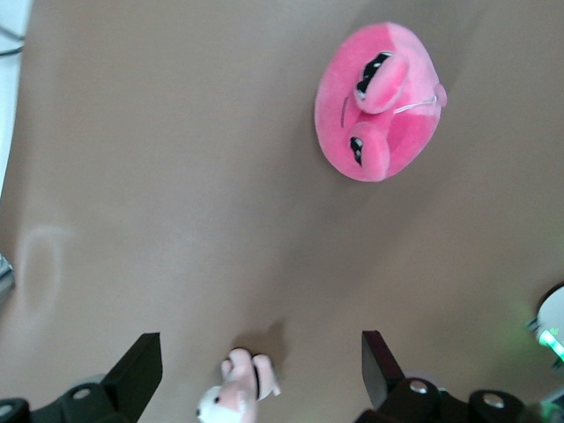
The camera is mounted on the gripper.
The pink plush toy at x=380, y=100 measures 14.7 cm across.
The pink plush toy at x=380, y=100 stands 18.2 cm high.
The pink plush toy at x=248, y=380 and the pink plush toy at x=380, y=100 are 59.3 cm apart.
